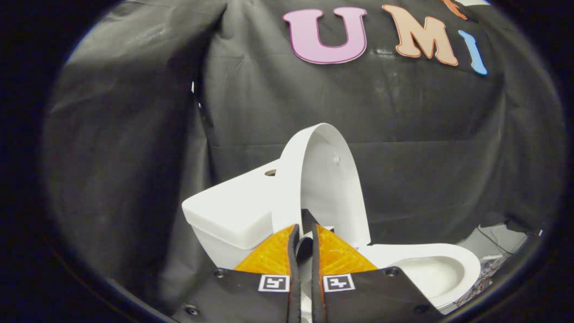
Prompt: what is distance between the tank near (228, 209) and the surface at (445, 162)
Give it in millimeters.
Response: approx 775 millimeters

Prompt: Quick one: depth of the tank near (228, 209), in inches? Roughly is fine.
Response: Estimated at 7 inches.

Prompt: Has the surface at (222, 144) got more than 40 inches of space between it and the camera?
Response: nope

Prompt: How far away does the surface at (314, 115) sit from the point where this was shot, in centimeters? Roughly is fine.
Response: Approximately 57 centimeters.

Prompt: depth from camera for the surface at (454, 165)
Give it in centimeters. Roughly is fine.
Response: Roughly 51 centimeters from the viewpoint.

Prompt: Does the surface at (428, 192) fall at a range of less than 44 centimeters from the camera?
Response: nope

